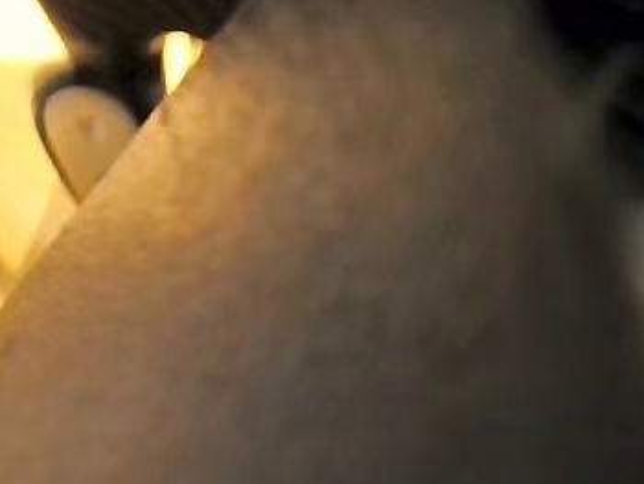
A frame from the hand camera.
* **camera range to the spot at (120, 61) (millimetres):** 86
* **measured depth of the spot at (43, 273) (millimetres):** 65
* **the spot at (10, 378) distance from lens (millimetres):** 59
* **which nearer the spot at (181, 414) vs the spot at (4, 317):** spot at (181, 414)
* **the spot at (271, 475) distance from lens (millimetres):** 38
